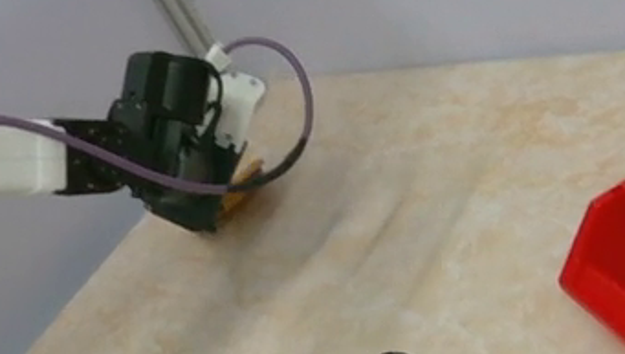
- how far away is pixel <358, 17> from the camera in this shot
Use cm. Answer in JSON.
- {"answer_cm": 97.0}
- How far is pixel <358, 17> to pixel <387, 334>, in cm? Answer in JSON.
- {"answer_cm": 44.1}
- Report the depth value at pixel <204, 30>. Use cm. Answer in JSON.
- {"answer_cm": 111.8}
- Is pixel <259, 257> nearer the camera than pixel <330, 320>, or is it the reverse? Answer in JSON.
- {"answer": "pixel <330, 320>"}
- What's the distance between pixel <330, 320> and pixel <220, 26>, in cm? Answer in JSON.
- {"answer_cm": 53.3}
